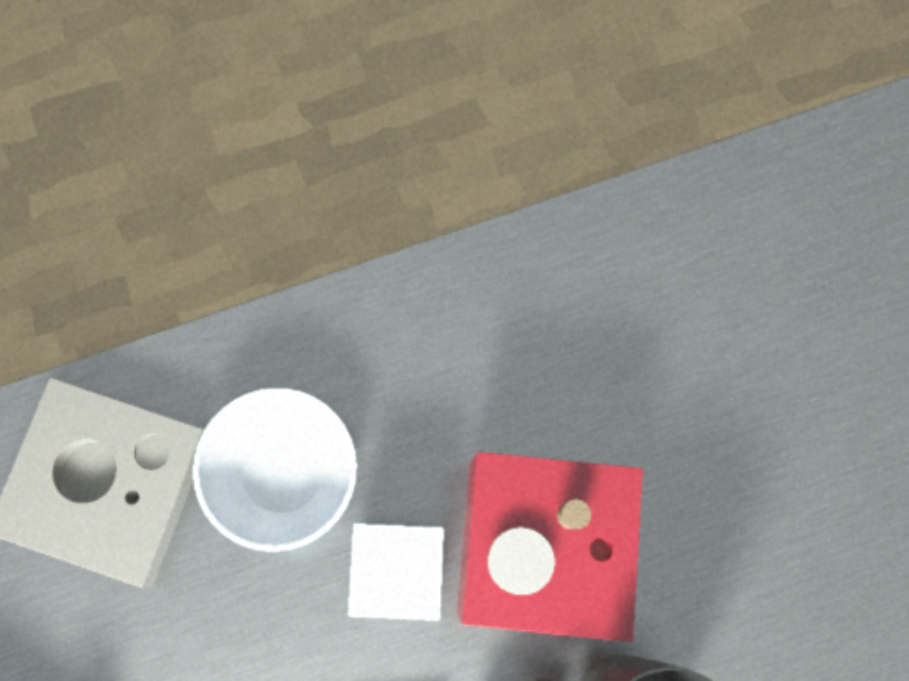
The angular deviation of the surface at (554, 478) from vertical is 90 degrees.
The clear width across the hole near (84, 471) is 4cm.
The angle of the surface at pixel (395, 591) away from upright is 90 degrees.
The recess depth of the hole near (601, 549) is 1cm.
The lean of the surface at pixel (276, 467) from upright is 90 degrees.
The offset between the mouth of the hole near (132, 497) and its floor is 2cm.
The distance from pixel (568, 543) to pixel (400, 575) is 10cm.
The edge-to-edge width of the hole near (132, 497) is 1cm.
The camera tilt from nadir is 15 degrees.
